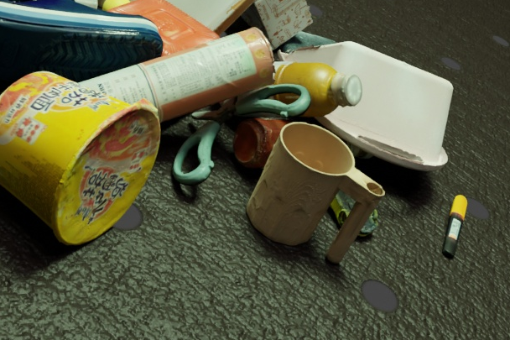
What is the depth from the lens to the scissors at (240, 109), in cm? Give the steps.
Edge pixels: (171, 175), (302, 85)
Physical span parallel to the image plane ≈ 17.4 cm
Span in the image = sqrt((302 - 171)^2 + (175 - 85)^2) = 159 px
Focal length ≈ 770 px
Depth = focal length * physical span / span in the image = 770 * 17.4 / 159 = 84.3 cm
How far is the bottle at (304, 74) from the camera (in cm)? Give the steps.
Edge pixels: (230, 100), (354, 106)
Physical span parallel to the image plane ≈ 14.9 cm
Span in the image = sqrt((354 - 230)^2 + (106 - 100)^2) = 124 px
Depth = focal length * physical span / span in the image = 770 * 14.9 / 124 = 92.5 cm
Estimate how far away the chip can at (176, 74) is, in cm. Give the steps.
Edge pixels: (83, 88), (261, 31)
Physical span parallel to the image plane ≈ 20.1 cm
Span in the image = sqrt((261 - 83)^2 + (88 - 31)^2) = 187 px
Depth = focal length * physical span / span in the image = 770 * 20.1 / 187 = 82.8 cm
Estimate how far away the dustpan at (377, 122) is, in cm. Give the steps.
Edge pixels: (283, 62), (446, 128)
Physical span parallel to the image plane ≈ 23.8 cm
Span in the image = sqrt((446 - 283)^2 + (128 - 62)^2) = 176 px
Depth = focal length * physical span / span in the image = 770 * 23.8 / 176 = 104.1 cm
